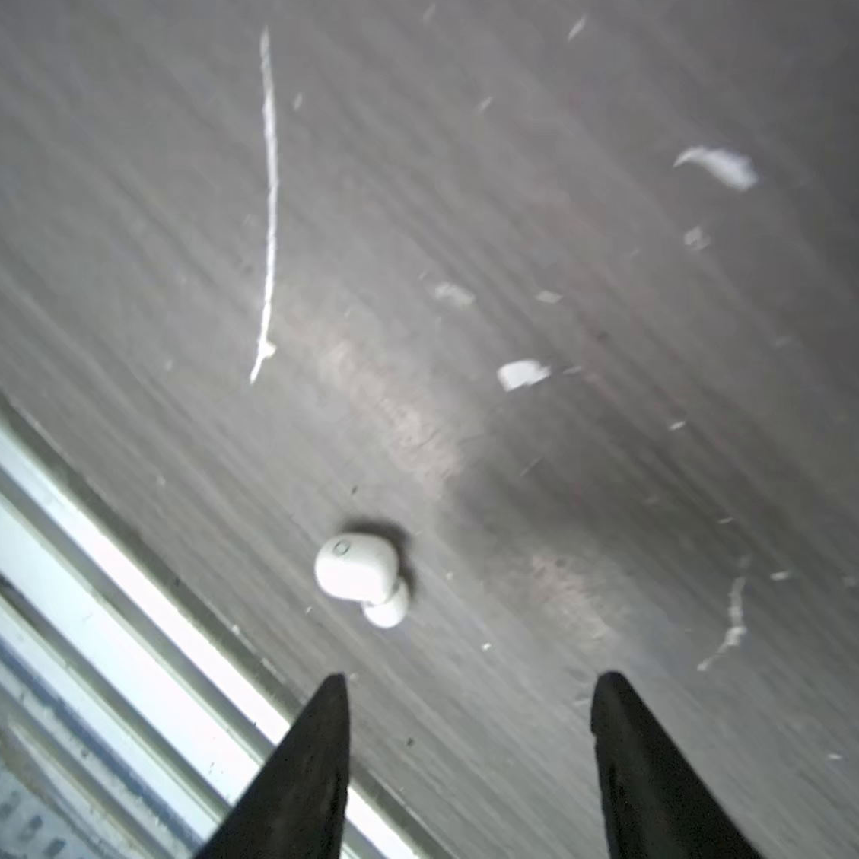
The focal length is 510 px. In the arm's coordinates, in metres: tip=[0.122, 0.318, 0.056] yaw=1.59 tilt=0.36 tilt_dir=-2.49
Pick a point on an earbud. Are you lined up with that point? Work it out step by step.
Earbud: pixel (357, 575)
Going straight down, the gripper lands at: (506, 577)
Gap right in the picture ~ -0.036 m
Gap up in the picture ~ 0.004 m
Picture right, in the arm's axes = (cos(yaw), sin(yaw)) = (cos(1.59), sin(1.59)) = (-0.019, 1.000)
Picture up, in the arm's axes = (-sin(yaw), cos(yaw)) = (-1.000, -0.019)
Move = gap right * picture right + gap up * picture up = -0.036 * (-0.019, 1.000) + 0.004 * (-1.000, -0.019) = (-0.003, -0.036) m
Goal = tip + move = (0.122, 0.318) + (-0.003, -0.036) = (0.119, 0.282) m
Length of the move = sqrt((-0.003)**2 + (-0.036)**2) = 0.036 m
Lined up (within 0.02 m)? 0.036 >= 0.02, so no
